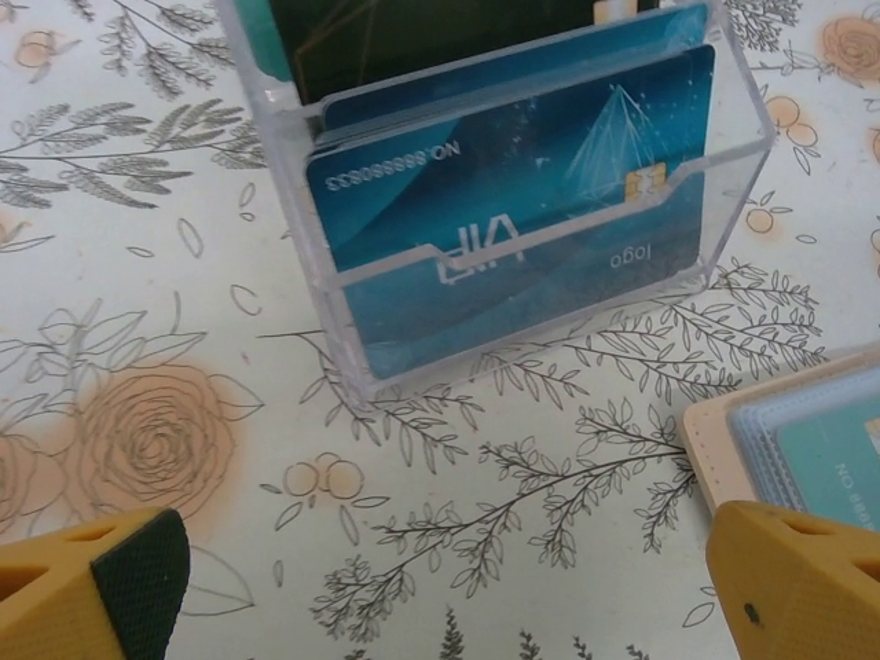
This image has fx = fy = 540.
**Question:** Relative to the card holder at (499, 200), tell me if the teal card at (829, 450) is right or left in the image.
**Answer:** right

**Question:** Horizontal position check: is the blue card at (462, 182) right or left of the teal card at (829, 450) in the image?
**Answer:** left

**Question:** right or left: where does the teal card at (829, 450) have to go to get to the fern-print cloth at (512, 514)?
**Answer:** left

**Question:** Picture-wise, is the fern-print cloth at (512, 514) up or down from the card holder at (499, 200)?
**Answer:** down

